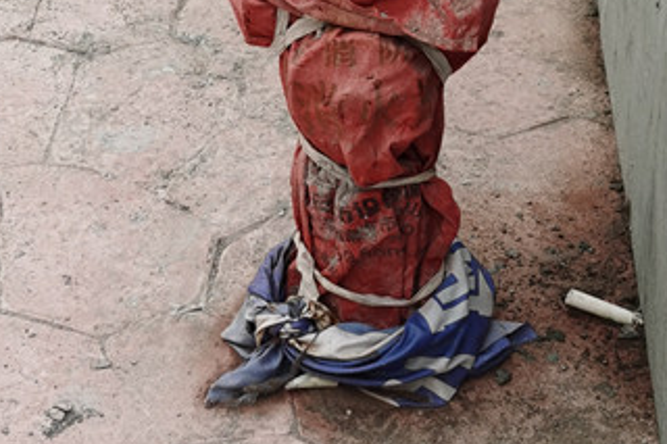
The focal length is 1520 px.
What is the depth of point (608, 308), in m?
1.889
